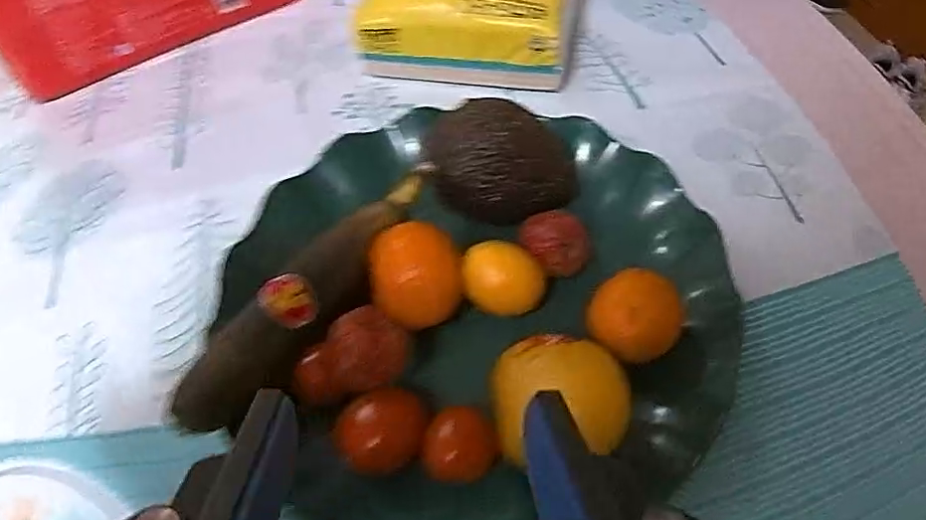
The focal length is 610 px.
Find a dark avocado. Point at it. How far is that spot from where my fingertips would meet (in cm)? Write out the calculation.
Where the fingertips would meet: at (413, 413), depth ≈ 12.9 cm
Dark avocado: at (501, 175), depth ≈ 27.0 cm
Ahead = object depth − fingertip depth = 27.0 − 12.9 = 14.1 cm
Right of the fingertips ≈ 4.1 cm
Down from the fingertips ≈ -6.8 cm
Total distance = √(ahead² + right² + down²) = √(14.1² + 4.1² + (-6.8)²) = 16.2 cm
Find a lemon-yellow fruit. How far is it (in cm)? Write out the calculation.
Pixel: (503, 276)
Opposite edges: (463, 278), (547, 278)
Size in pixels = 547 − 463 = 84 px
Real size ≈ 3.6 cm
Distance = focal length × real size / size in pixels = 610 × 3.6 / 84 = 26.1 cm
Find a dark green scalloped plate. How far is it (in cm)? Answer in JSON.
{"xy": [692, 219], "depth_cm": 26.4}
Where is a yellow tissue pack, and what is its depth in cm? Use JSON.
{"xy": [466, 31], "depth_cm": 34.9}
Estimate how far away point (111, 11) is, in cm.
41.9
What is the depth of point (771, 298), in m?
0.259
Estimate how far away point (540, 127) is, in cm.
27.6
